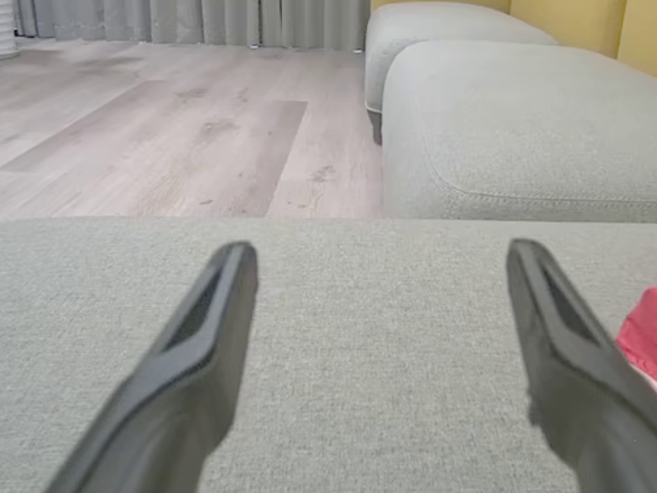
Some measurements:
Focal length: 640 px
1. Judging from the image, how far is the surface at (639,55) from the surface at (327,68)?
Around 1.82 m.
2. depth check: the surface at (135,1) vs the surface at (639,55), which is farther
The surface at (135,1).
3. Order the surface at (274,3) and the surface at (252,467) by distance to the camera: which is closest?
The surface at (252,467).
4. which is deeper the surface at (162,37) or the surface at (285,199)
The surface at (162,37).
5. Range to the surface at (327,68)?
Around 3.07 m.
